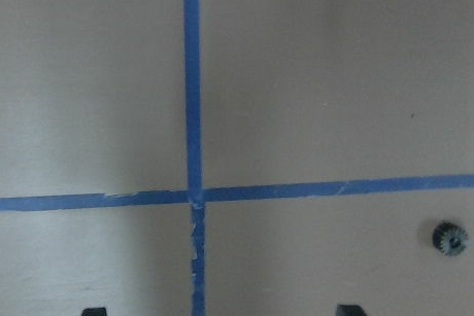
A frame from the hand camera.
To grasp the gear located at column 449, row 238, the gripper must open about 2.4 cm.
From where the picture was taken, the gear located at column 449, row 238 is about 32.3 cm away.
